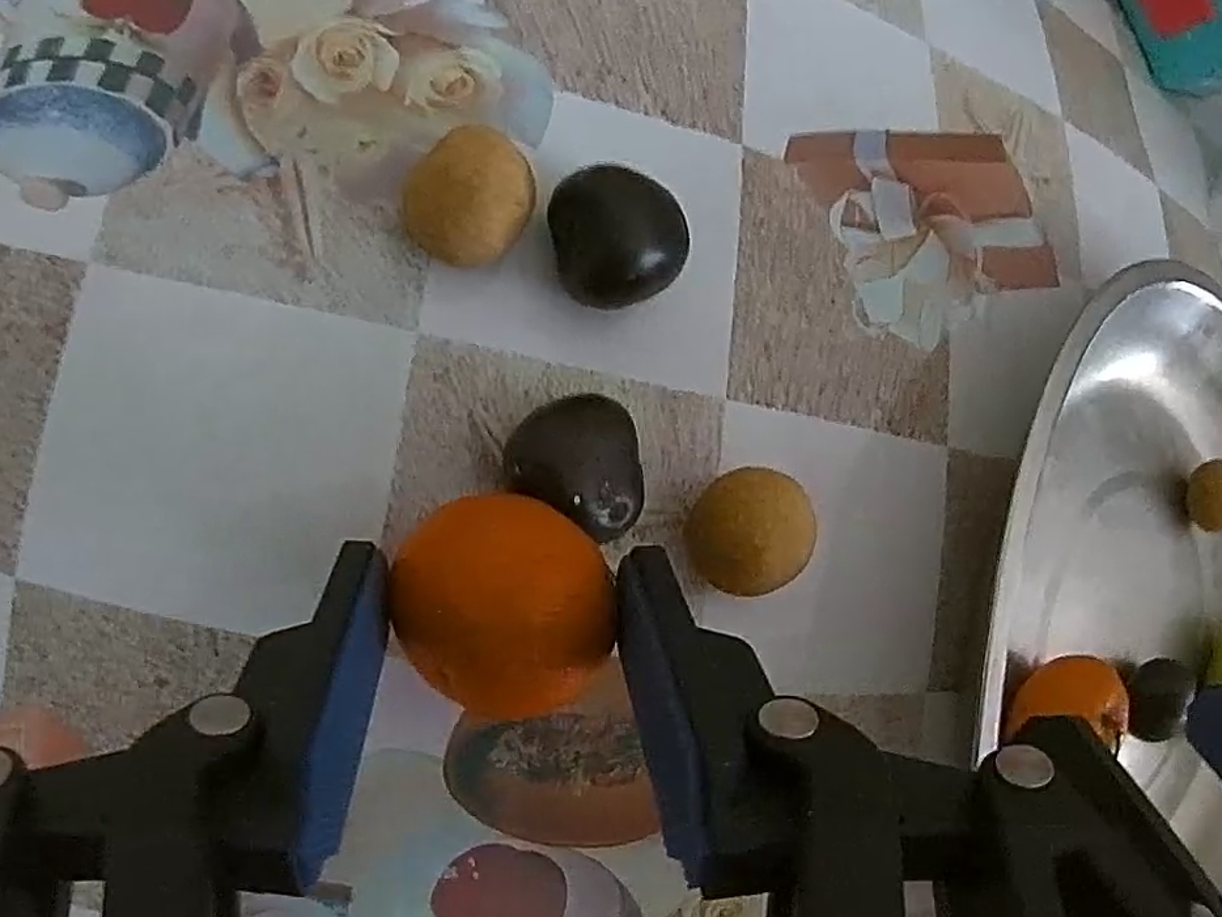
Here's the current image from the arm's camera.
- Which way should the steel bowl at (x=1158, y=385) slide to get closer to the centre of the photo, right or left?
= left
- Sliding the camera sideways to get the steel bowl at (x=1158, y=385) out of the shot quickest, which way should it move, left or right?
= left
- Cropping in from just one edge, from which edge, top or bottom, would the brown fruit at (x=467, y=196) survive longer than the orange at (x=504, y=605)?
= bottom
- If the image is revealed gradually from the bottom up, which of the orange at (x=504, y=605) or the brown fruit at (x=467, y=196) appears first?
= the orange
